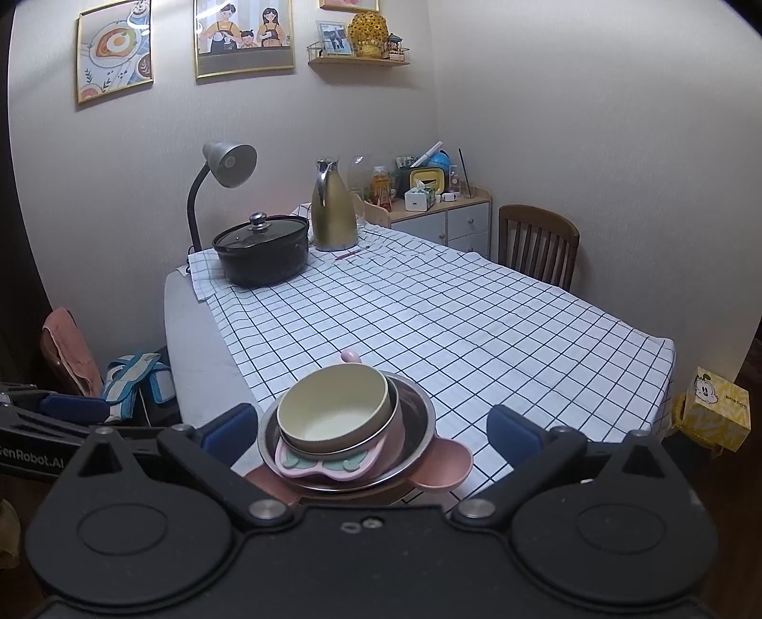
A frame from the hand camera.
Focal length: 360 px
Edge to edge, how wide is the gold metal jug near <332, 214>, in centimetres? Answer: About 12.9 cm, judging by the image.
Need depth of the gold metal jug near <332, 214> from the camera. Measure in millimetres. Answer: About 1008 mm from the camera.
